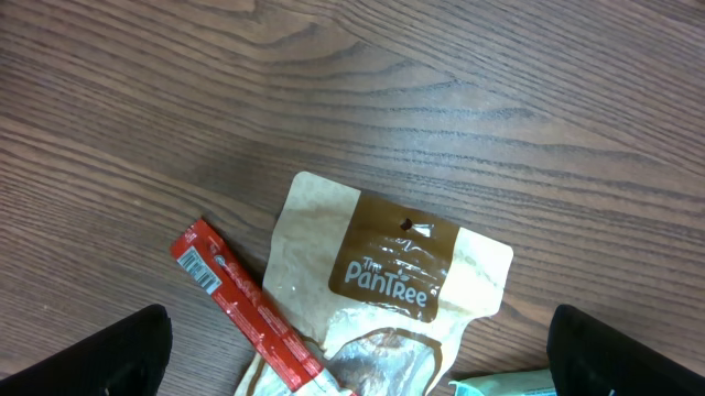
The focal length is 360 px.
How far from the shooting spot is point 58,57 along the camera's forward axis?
21.7 centimetres

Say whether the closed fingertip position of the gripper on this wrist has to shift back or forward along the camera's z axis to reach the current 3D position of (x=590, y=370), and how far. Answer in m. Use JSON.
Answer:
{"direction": "back", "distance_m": 0.024}

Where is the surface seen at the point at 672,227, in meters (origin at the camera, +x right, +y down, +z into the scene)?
(0.219, 0.019, 0.243)

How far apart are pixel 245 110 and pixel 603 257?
0.261 metres

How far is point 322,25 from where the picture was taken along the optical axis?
218mm

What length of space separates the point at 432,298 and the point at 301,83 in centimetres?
15.7

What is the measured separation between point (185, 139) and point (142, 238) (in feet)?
0.240

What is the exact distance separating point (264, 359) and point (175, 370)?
0.078 metres

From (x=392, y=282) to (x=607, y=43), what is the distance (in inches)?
7.94

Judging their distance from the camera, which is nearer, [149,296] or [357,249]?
[357,249]

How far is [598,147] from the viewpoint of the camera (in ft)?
0.765

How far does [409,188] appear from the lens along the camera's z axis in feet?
0.771

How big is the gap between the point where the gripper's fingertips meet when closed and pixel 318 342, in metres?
0.146

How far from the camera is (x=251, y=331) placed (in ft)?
0.744

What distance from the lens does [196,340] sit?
9.84 inches

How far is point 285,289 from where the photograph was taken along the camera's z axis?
0.228m

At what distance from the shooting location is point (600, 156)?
234 millimetres

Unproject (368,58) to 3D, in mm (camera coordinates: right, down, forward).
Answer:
(9, -87, 221)

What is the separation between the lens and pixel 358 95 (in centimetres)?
22.5

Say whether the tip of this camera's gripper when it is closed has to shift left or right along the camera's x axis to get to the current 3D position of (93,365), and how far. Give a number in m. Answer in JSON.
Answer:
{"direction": "left", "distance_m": 0.050}

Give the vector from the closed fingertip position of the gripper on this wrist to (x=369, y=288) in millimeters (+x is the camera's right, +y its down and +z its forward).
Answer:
(11, 21, 123)

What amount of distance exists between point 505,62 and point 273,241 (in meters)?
0.185

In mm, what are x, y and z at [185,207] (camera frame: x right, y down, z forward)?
(-110, 5, 234)

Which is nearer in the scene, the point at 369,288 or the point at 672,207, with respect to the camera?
the point at 369,288

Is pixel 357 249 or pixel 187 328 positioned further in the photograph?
pixel 187 328
